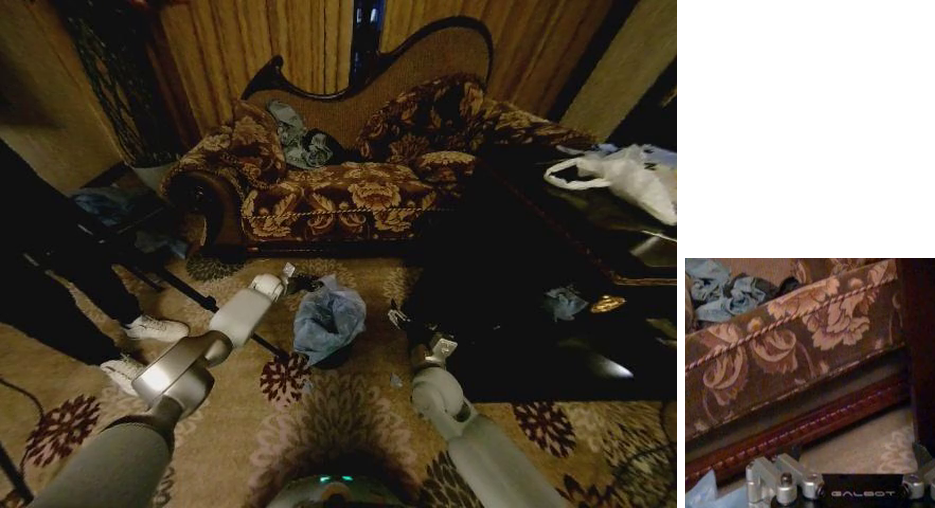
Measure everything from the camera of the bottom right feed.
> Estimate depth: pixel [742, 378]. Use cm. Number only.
72.4
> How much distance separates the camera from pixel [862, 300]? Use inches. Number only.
27.6
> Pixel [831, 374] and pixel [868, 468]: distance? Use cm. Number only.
28.9
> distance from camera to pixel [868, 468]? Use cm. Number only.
79.9
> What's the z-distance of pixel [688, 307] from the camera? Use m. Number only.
1.081
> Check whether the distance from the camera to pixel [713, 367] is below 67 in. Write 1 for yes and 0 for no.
1
